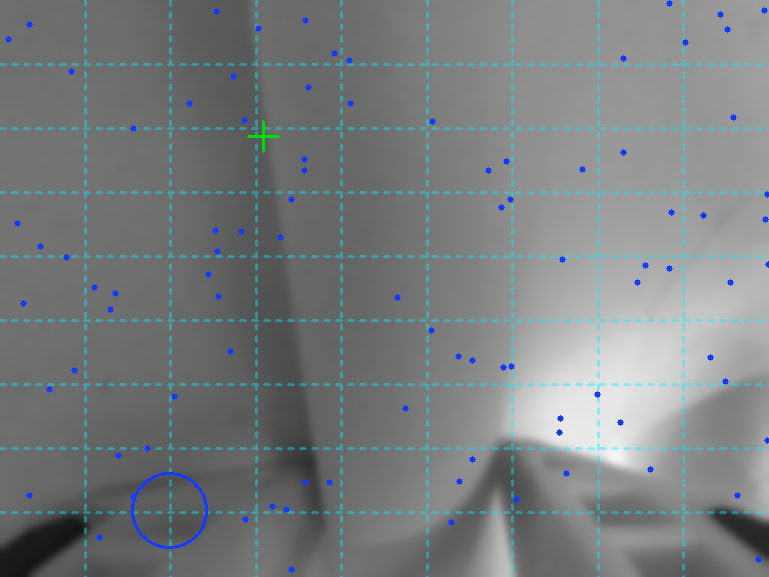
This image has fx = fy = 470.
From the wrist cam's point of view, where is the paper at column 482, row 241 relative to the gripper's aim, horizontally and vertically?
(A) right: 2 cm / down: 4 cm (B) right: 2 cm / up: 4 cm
(B)

